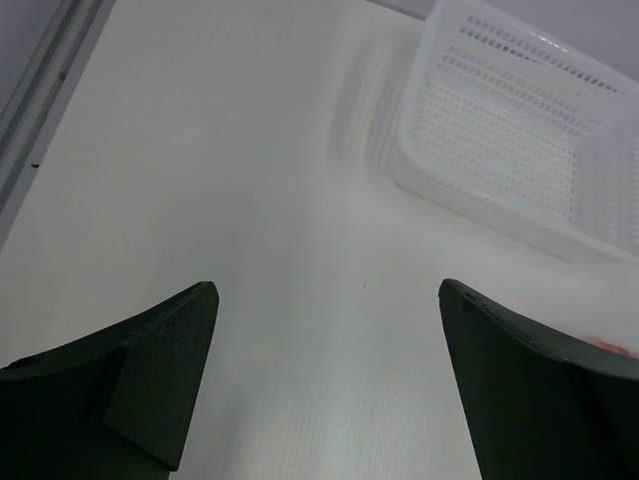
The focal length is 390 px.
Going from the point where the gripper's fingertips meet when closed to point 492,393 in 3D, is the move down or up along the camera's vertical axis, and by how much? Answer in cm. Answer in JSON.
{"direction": "down", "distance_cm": 2.1}

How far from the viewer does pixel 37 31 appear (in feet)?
1.379

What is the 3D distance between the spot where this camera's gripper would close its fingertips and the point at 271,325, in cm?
25.6

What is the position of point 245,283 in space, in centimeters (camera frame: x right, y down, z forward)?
(-8.1, 4.3, 39.7)

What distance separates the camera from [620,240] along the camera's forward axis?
1.560ft

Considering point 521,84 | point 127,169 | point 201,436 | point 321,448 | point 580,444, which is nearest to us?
point 580,444

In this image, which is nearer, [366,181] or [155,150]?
[155,150]

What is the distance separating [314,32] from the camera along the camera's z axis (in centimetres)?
52.0

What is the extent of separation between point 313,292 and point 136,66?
12.72 inches

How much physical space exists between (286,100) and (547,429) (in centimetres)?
45.9

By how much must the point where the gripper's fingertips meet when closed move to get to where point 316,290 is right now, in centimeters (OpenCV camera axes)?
(-1.0, 3.3, 26.4)

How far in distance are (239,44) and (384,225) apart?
289 mm

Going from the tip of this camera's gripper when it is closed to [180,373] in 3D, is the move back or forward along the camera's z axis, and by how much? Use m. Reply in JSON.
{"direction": "back", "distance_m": 0.035}

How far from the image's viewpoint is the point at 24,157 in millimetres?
378

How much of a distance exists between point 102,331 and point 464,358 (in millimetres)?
104

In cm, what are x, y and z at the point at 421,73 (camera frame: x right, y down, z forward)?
(10.2, -17.5, 40.6)

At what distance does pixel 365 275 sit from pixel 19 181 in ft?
1.174

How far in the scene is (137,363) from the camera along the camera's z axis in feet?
0.292

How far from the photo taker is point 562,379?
7.1 cm

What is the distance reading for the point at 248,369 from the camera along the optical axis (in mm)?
373

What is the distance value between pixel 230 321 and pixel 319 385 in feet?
0.358

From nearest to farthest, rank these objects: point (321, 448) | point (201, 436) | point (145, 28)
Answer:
point (201, 436) → point (321, 448) → point (145, 28)

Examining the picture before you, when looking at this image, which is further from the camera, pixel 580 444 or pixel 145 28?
pixel 145 28

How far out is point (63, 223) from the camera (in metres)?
0.368

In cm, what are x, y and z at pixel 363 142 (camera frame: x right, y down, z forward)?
(4.9, -12.2, 48.6)

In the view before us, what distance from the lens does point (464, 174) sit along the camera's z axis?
1.668ft
